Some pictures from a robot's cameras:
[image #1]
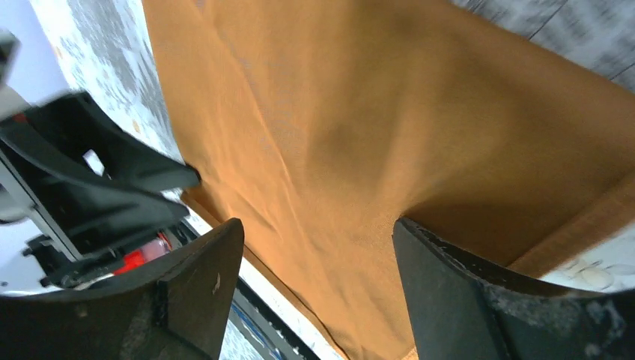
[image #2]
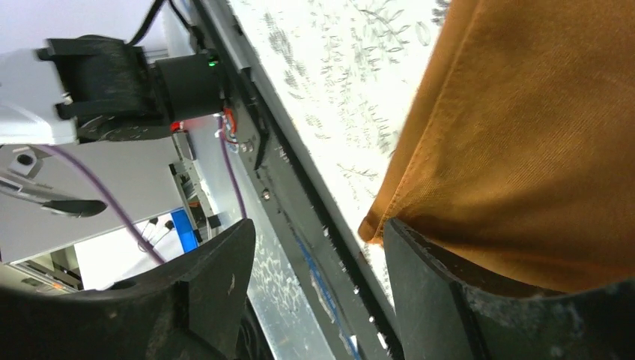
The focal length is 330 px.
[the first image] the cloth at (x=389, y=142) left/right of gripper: right
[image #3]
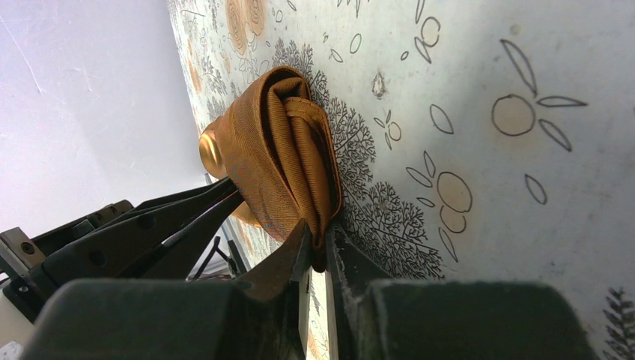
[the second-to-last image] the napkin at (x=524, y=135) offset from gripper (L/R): right 0.060 meters
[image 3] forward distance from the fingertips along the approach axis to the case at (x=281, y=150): 0.009 meters
